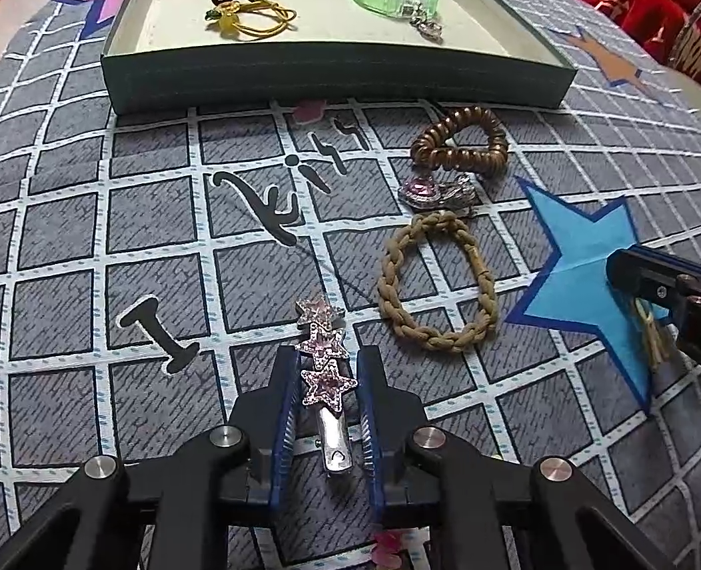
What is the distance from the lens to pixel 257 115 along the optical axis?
0.189 m

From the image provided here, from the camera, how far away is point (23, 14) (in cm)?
119.2

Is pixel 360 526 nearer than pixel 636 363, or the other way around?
pixel 360 526

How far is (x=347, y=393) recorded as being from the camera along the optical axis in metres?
0.126

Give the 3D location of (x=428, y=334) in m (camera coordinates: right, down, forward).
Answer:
(0.027, 0.017, 0.140)

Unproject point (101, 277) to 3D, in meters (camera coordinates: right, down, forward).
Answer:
(-0.092, -0.001, 0.133)

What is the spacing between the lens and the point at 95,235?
5.54 inches

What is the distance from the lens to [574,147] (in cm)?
22.8

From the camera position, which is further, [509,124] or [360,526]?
[509,124]

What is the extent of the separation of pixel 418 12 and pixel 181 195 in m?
0.238

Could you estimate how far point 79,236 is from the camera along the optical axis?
0.139 metres

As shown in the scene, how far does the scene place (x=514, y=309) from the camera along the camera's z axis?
0.159 m

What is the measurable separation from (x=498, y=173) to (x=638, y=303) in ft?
0.331

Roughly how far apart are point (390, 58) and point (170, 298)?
0.157 metres

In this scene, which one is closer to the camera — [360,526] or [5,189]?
[360,526]

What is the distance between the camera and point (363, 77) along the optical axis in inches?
7.74

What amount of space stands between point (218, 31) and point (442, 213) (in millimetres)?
191

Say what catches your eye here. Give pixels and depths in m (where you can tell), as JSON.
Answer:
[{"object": "green tray", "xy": [326, 84], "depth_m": 0.195}, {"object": "pink star hair clip", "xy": [322, 371], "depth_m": 0.129}, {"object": "silver-pink brooch", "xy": [436, 191], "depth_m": 0.174}, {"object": "brown coil hair tie", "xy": [459, 144]}, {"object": "yellow hair tie", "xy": [252, 17]}, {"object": "braided tan bracelet", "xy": [436, 284]}]
